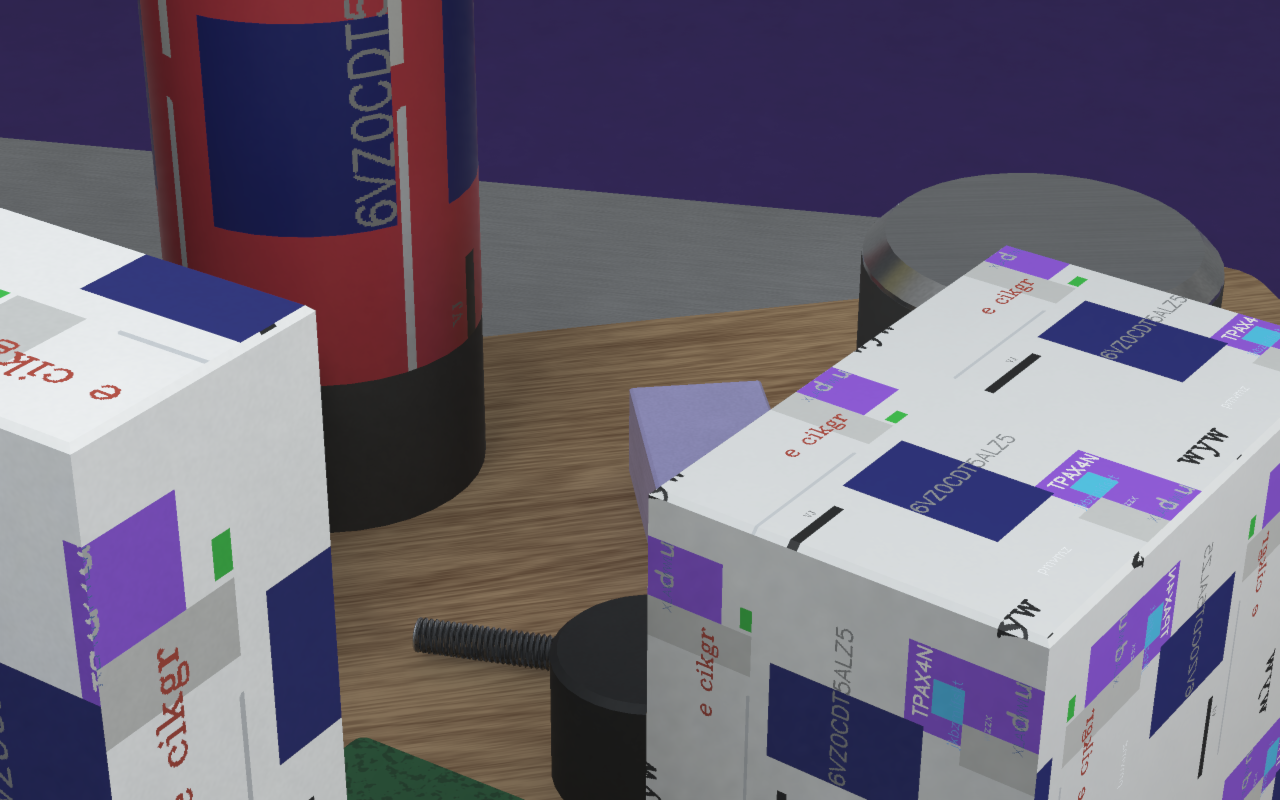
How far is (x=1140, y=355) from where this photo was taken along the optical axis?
34.5 cm

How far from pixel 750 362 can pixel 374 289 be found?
0.457ft

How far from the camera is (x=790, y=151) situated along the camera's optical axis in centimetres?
270.6

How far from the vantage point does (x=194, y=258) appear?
57.2 centimetres

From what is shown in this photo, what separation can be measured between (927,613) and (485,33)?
2774mm

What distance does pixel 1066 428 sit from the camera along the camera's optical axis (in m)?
0.327

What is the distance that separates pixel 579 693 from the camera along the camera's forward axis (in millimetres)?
487

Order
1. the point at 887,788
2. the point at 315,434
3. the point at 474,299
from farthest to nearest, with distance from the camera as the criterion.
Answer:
1. the point at 474,299
2. the point at 887,788
3. the point at 315,434

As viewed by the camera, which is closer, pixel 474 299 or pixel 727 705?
pixel 727 705

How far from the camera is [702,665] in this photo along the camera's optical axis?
319mm

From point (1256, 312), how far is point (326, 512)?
0.460m

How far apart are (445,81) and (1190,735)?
0.916 feet

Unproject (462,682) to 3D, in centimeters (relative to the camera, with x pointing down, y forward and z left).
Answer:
(6.1, 54.3, 3.9)

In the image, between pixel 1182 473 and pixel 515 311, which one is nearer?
pixel 1182 473

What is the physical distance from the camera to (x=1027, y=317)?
35.5cm

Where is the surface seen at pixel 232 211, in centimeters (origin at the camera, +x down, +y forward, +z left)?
(-4.2, 55.9, 9.1)

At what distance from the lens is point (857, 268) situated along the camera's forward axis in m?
0.727

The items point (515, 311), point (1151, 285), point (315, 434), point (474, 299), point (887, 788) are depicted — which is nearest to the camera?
point (315, 434)

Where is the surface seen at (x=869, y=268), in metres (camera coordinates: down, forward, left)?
(-0.024, 0.454, -0.042)

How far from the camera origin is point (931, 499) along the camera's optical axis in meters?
0.311

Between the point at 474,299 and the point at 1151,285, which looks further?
the point at 474,299

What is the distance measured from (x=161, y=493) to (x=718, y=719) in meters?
0.088

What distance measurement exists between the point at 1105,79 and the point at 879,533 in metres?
2.671
